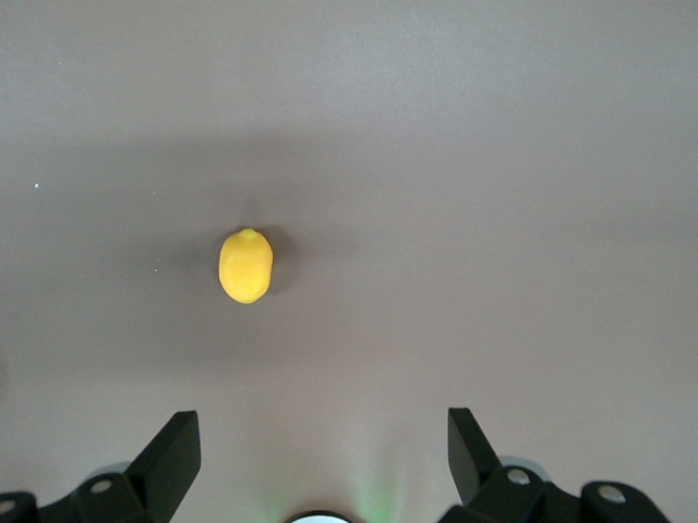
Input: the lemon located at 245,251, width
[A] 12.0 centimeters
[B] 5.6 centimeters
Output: [B]
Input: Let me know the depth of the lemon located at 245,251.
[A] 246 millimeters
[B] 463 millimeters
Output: [B]
